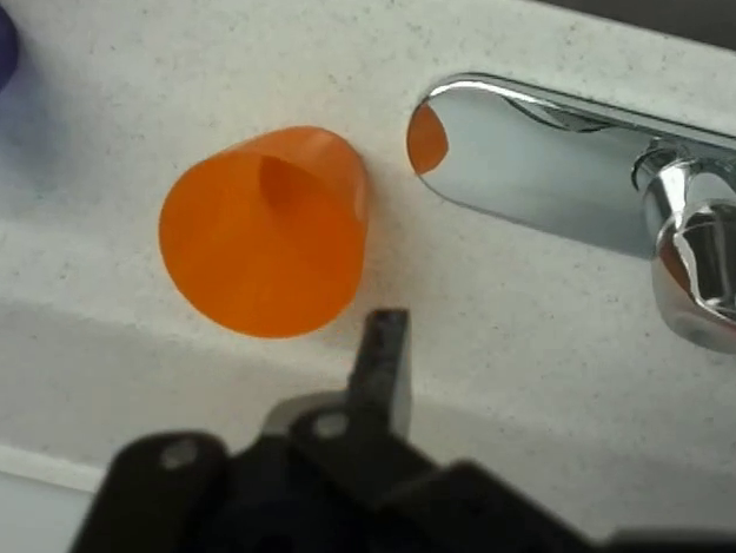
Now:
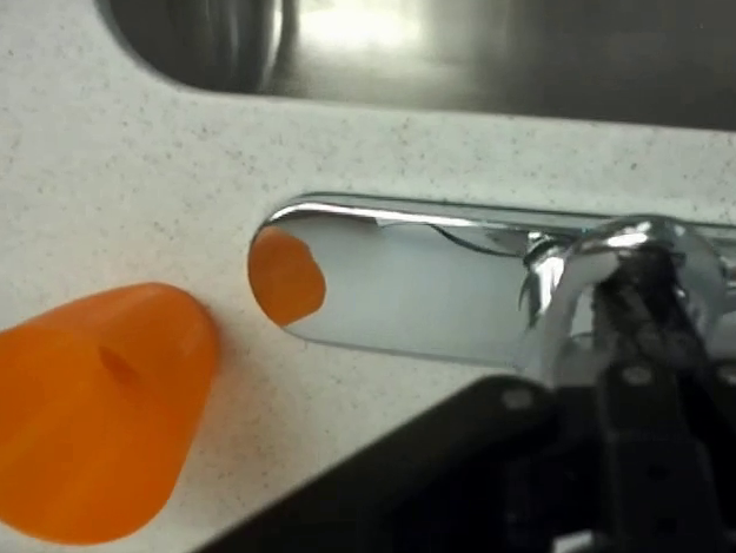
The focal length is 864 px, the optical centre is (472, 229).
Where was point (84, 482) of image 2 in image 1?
[255, 289]
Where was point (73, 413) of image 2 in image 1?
[239, 230]
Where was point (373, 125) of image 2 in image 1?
[544, 22]
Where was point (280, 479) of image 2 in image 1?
[394, 314]
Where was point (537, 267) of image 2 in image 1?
[663, 170]
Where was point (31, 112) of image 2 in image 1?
out of view
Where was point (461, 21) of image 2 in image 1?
out of view
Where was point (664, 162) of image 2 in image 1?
out of view
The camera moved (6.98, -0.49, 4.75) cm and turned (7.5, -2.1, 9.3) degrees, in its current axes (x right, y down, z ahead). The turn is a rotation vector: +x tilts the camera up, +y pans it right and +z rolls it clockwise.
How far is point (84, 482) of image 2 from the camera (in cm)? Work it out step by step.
Match in image 1: (255, 289)
Lens distortion: small
Without the rotation = (255, 289) rotated by (-7.5, 2.1, -9.3) degrees = (306, 435)
Disparity in x = 306 − 84 = 222 px
Pixels from centre = 306 − 472 = -166 px
Depth = (focal length × move right − pixels from centre × move ahead) / disparity = (864 × 6.98 − (-166) × 4.75) / 222 = (6030.72 − (-788.5)) / 222 = 6819.22 / 222 = 30.7 cm
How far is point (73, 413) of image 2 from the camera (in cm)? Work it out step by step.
Match in image 1: (239, 230)
Lens distortion: small
Without the rotation = (239, 230) rotated by (-7.5, 2.1, -9.3) degrees = (282, 378)
Disparity in x = 282 − 73 = 209 px
Pixels from centre = 282 − 472 = -190 px
Depth = (focal length × move right − pixels from centre × move ahead) / disparity = (864 × 6.98 − (-190) × 4.75) / 209 = (6030.72 − (-902.5)) / 209 = 6933.22 / 209 = 33.2 cm
